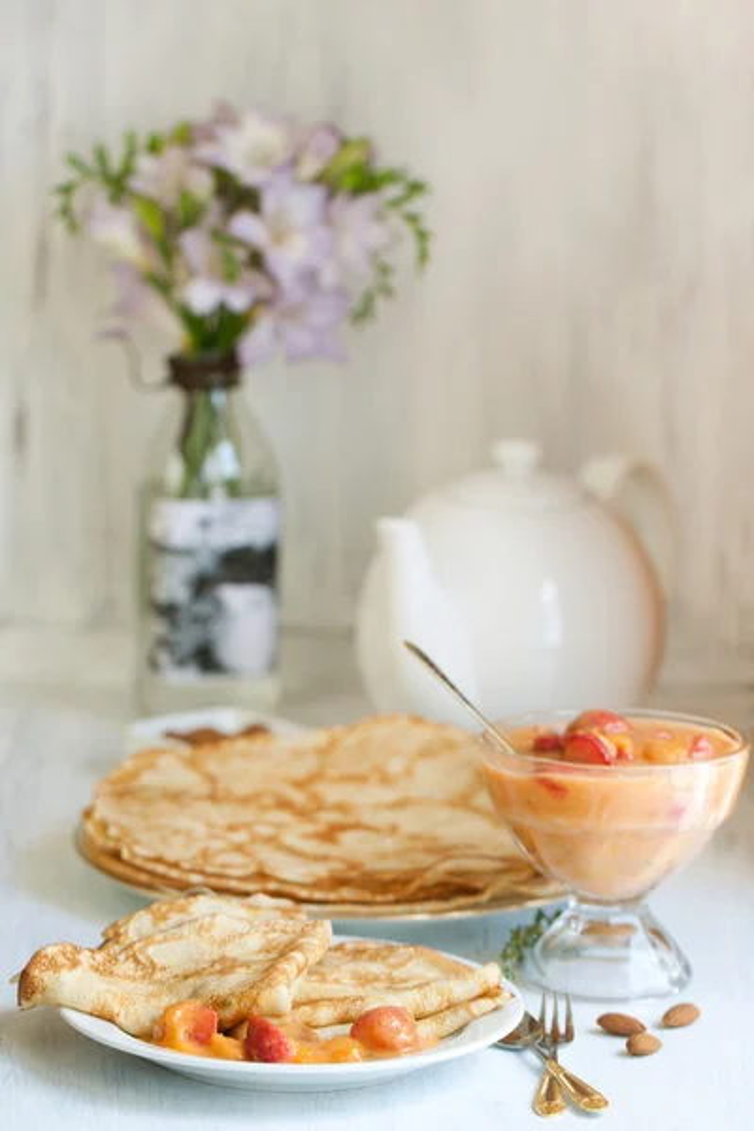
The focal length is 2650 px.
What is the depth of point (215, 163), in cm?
147.5
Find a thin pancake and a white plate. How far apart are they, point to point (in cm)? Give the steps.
Thin pancake: pixel (311, 819), depth ≈ 123.3 cm
White plate: pixel (306, 1075), depth ≈ 98.3 cm
Difference in the image plane ≈ 7.1 cm
Depth difference = 123.3 - 98.3 = 25.0 cm
Distance = sqrt(difference in the image plane^2 + depth difference^2) = sqrt(7.1^2 + 25.0^2) = 26.0 cm
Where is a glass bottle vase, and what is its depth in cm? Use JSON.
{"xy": [208, 549], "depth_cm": 147.5}
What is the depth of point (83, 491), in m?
1.70
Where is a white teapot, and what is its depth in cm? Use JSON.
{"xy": [523, 590], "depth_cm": 139.6}
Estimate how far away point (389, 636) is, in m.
1.40
